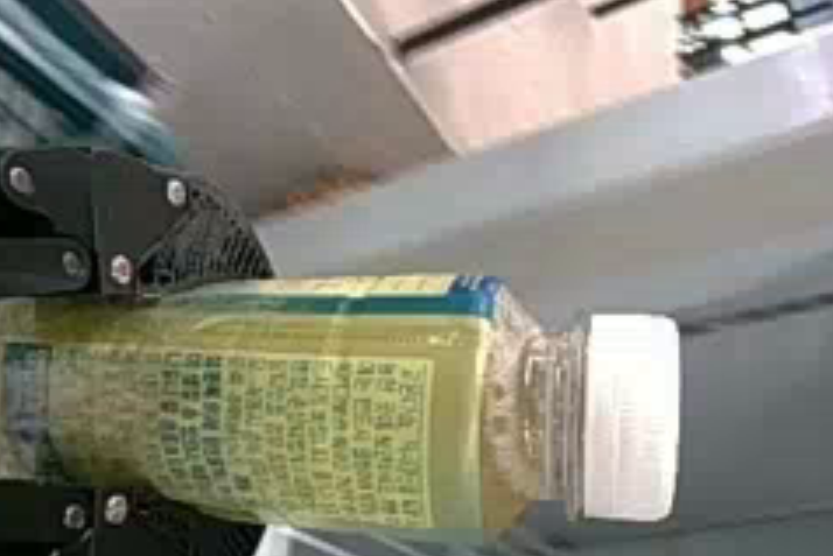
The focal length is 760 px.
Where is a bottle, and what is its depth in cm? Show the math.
Position in the image: (365, 403)
Opposite edges: (276, 281), (276, 522)
Apparent size = 522 - 281 = 241 px
Actual size ≈ 4.7 cm
Distance from the camera = focal length × actual size / apparent size = 760 × 4.7 / 241 = 14.8 cm
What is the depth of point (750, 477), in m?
0.480
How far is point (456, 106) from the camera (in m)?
1.023
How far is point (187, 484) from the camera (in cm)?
14.6
